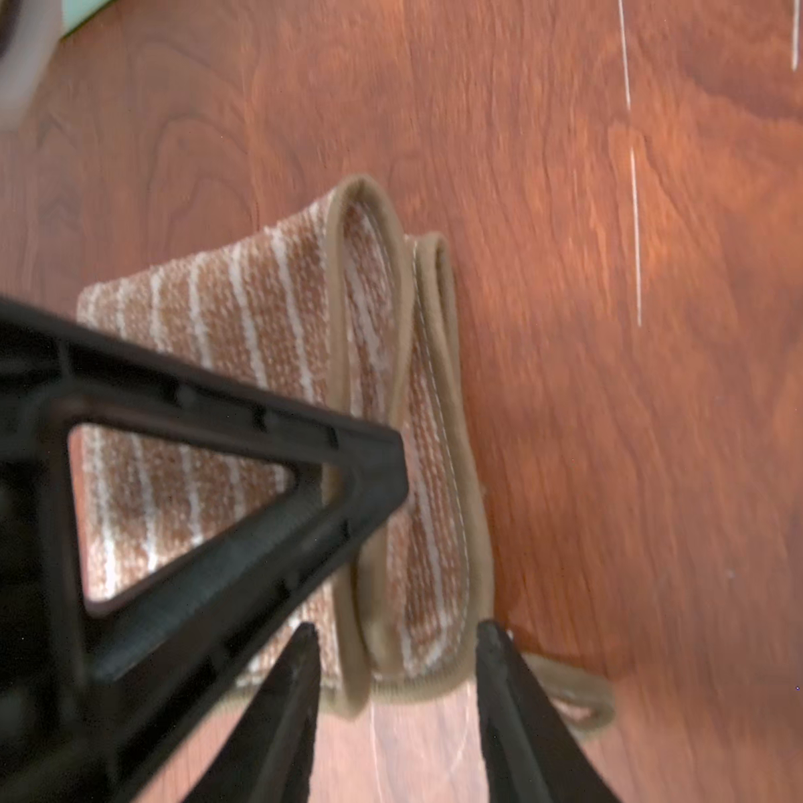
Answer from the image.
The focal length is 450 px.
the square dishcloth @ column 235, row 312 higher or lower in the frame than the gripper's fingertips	Higher.
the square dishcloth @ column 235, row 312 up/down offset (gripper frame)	4.2 cm up.
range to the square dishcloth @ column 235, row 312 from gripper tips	11.7 cm.
